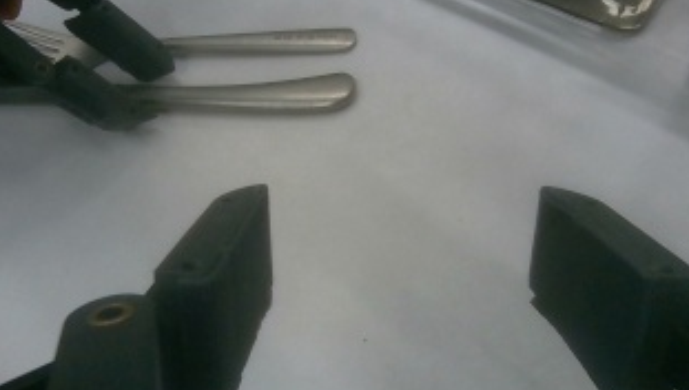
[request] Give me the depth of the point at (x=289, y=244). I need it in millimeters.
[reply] 181 mm
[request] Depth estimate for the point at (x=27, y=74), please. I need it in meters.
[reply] 0.173 m
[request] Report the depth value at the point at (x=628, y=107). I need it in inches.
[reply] 7.0 in
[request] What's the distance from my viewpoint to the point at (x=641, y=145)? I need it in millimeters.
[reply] 172 mm
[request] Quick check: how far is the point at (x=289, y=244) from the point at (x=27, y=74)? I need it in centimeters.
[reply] 11.1 cm
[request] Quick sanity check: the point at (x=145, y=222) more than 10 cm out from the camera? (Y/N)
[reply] Y
